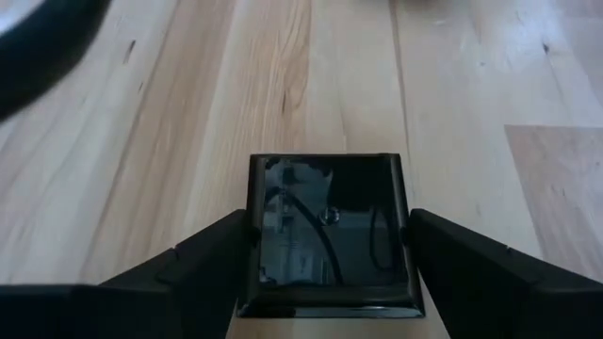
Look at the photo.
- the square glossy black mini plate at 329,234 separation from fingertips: 0.6 inches
